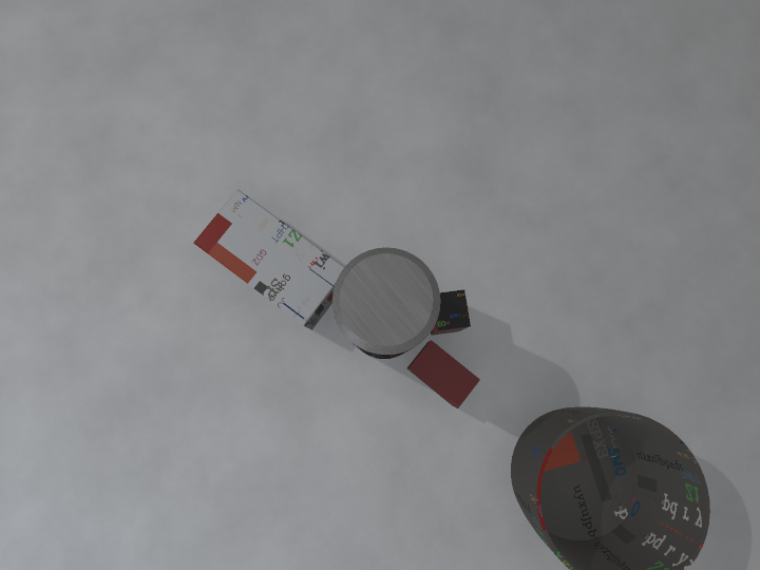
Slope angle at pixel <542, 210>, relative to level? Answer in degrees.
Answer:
0°
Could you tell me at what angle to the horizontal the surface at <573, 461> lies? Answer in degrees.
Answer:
0°
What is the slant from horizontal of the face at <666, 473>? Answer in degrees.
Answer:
88°
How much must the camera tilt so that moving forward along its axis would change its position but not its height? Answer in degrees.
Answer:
81°
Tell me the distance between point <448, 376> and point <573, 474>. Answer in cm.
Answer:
11.7 centimetres
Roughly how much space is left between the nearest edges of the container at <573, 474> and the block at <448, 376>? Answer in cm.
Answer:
4.8 centimetres
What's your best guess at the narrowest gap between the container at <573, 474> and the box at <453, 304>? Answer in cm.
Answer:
8.0 centimetres
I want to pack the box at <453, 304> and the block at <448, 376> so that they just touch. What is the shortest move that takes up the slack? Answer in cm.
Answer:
0.6 centimetres
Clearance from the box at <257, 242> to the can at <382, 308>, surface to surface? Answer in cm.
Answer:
1.4 centimetres
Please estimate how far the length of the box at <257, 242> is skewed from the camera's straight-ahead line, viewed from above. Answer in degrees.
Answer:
54°
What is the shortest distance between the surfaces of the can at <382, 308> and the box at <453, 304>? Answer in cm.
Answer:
0.7 centimetres
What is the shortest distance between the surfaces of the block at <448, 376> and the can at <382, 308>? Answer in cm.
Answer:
0.7 centimetres
